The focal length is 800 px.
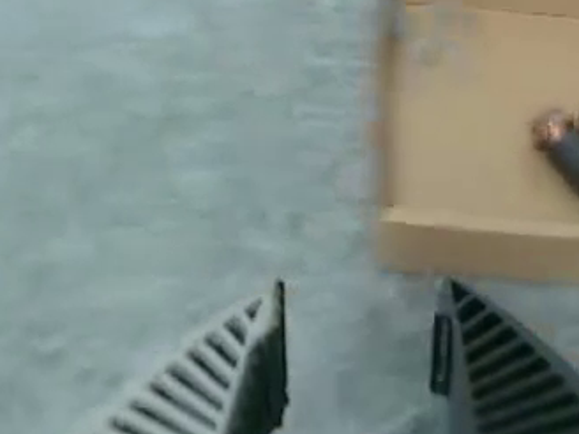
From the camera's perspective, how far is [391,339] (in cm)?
27.1

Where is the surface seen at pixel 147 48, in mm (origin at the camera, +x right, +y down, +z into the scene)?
(-61, -73, 352)

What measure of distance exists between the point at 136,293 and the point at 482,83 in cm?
16.6

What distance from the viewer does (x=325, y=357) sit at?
272 millimetres

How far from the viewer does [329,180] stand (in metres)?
0.315

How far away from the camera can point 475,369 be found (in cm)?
9.9

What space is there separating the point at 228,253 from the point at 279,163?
0.044 m

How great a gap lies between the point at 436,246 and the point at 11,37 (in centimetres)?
21.2

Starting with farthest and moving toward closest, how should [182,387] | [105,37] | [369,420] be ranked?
[105,37]
[369,420]
[182,387]

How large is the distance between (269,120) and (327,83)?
0.030 metres

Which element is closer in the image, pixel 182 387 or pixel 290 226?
pixel 182 387

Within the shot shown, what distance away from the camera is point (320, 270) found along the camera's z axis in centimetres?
29.2

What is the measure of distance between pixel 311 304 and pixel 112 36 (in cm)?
15.6

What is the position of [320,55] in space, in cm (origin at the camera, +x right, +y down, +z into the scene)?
(1.3, -7.0, 34.5)

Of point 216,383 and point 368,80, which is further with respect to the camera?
point 368,80

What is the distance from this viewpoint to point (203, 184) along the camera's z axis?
12.60 inches

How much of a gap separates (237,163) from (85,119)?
66mm

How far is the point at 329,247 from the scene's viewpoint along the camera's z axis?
0.297 meters

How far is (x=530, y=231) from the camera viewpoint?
0.250 metres

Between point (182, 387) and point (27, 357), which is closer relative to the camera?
point (182, 387)

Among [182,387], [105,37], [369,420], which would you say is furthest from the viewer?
[105,37]

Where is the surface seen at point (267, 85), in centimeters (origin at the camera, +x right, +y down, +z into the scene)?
(-0.9, -5.6, 34.0)

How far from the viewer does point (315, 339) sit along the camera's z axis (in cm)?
27.7
